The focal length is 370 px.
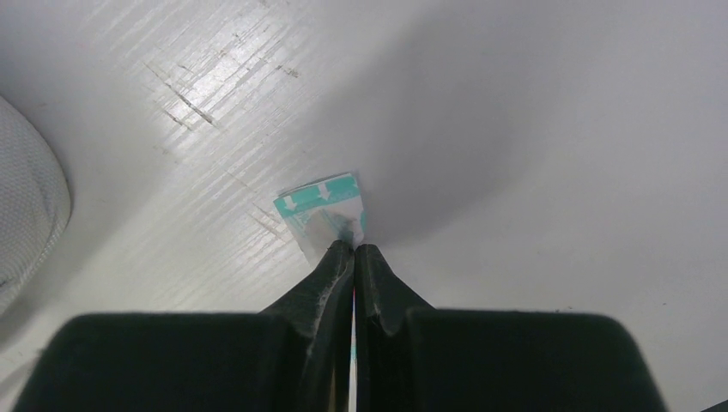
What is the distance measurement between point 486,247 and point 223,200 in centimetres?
11.3

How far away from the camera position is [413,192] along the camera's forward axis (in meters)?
0.150

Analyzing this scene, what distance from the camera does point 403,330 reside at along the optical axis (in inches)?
1.34

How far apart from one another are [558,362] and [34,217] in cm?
15.6

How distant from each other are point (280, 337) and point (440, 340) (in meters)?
0.014

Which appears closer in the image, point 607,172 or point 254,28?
point 254,28

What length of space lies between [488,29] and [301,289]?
105mm

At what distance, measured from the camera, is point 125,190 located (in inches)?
5.58

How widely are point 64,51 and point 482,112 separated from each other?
0.473ft

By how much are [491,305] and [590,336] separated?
0.510 feet

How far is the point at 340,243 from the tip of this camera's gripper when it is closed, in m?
0.012

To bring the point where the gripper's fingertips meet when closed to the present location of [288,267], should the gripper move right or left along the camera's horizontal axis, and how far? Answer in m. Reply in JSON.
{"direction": "left", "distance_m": 0.029}

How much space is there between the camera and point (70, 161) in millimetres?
135

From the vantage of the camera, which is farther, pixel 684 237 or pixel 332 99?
pixel 684 237

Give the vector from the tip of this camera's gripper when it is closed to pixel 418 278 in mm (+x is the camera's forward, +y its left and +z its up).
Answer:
(19, -29, -16)

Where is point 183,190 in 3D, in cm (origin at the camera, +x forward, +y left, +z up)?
(14.3, 6.9, 0.6)

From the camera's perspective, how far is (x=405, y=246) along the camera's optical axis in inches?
6.34

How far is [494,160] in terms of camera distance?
0.146 metres

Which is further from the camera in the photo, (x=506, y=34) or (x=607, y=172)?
(x=607, y=172)

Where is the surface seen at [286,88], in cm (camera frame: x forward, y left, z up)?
(13.0, 2.6, 4.1)

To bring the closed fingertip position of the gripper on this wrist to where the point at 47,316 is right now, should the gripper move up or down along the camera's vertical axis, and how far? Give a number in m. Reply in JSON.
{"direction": "down", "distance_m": 0.032}

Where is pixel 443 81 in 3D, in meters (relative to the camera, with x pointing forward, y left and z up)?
(0.132, -0.029, 0.044)

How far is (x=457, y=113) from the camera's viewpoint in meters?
0.137

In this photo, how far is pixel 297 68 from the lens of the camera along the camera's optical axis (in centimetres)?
12.7

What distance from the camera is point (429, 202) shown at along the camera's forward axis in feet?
0.501
